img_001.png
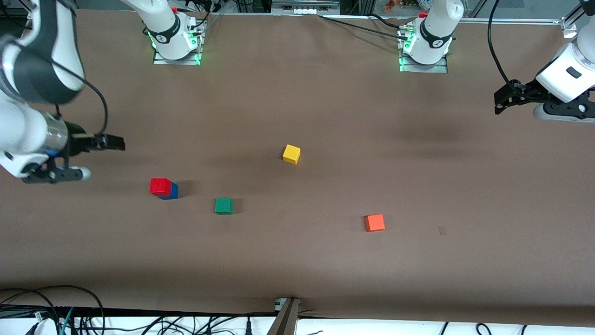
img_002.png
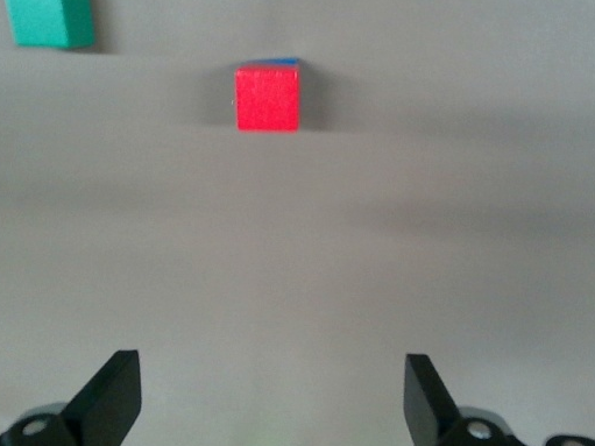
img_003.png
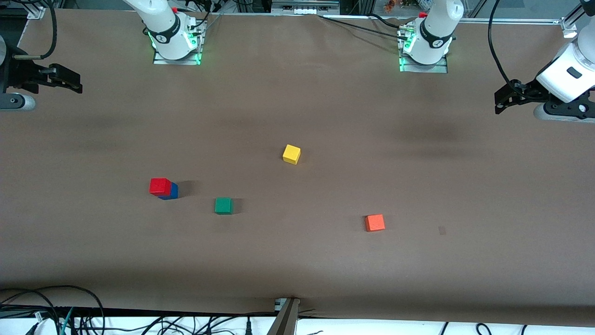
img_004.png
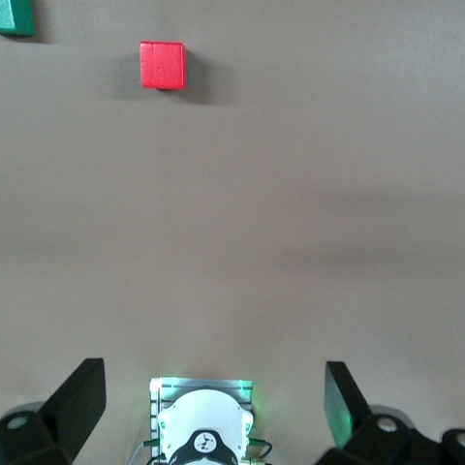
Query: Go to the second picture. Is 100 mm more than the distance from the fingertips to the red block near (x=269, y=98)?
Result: no
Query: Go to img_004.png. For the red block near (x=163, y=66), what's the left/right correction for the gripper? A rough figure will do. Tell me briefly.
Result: Should be 85 mm to the left.
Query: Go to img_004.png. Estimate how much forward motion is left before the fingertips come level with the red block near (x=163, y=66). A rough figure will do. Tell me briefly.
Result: Approx. 326 mm.
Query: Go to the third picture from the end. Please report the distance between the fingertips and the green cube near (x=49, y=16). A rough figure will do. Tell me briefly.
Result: approx 374 mm
